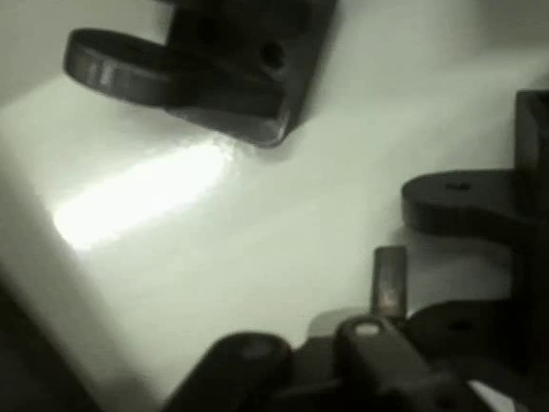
Query: How far back from the lens is the spot at pixel (x=477, y=76)? (Unit: cm)
Result: 14.7 centimetres
Query: Between the spot at pixel (x=154, y=244) and the two-pronged bracket seen at (x=243, y=30), how far is it? (Unit: cm)
Result: 5.9 centimetres
Query: What distance is the two-pronged bracket seen at (x=243, y=30) from the camera at? (Unit: cm)
Result: 14.6 centimetres
Query: what is distance of the spot at pixel (x=154, y=244) to the camera
(Unit: cm)
Result: 17.8 centimetres
Query: Compute the depth of the spot at pixel (x=118, y=348) in camera coordinates. (Unit: cm)
Result: 19.0 centimetres
Query: I'd like to know the distance between the spot at pixel (x=477, y=76) and the spot at pixel (x=244, y=27). (Unit: cm)
Result: 5.0 centimetres
Query: How far is the spot at pixel (x=490, y=4) from where the picture was taken? (Unit: cm)
Result: 14.2 centimetres
